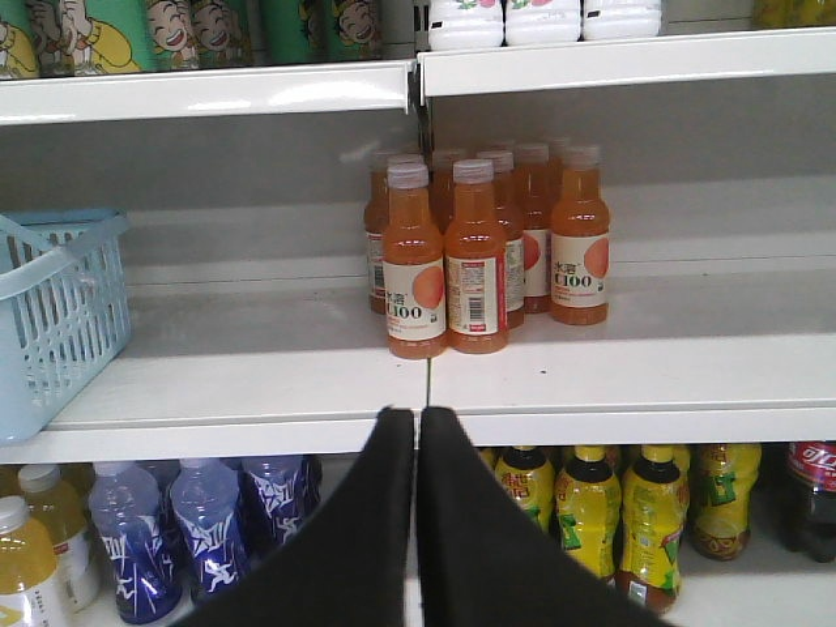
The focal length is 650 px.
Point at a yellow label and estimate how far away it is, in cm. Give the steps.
Location: (588, 506)
Endpoints: (558, 521), (616, 526)
Apparent size = √((616 − 558)² + (526 − 521)²) = 58 px
Actual size ≈ 5.8 cm
Depth = focal length × actual size / apparent size = 650 × 5.8 / 58 = 65.0 cm
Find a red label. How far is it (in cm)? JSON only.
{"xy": [811, 460], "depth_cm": 73.0}
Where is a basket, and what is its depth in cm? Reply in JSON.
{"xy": [65, 323], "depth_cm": 60.8}
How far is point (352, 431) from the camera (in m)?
0.576
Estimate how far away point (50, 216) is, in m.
0.734
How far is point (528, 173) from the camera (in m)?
0.723
